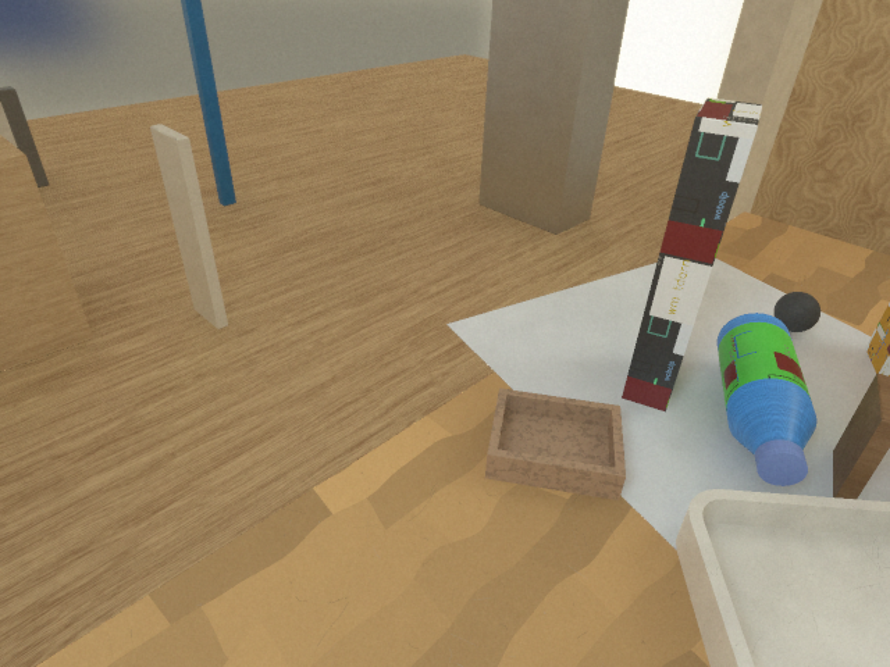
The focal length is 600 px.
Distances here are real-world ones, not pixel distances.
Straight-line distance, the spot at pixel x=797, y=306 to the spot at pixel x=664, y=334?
Around 8.1in.

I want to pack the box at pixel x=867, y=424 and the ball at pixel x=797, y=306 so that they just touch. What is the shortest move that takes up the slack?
Around 6.2in.

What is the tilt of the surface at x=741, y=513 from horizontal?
Around 90 deg.

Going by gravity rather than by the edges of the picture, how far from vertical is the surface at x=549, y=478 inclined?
Around 0 deg.

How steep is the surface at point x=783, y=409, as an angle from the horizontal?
Around 27 deg.

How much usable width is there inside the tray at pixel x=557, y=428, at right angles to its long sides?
Around 2.3in.

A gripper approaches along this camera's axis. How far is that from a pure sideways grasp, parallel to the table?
Around 34 deg.

